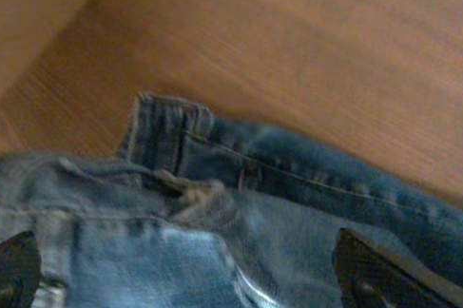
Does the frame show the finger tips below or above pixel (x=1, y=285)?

above

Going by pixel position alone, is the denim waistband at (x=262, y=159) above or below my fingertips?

above

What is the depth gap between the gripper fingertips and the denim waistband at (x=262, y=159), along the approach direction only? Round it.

6 in

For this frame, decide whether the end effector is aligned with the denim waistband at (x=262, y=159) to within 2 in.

no

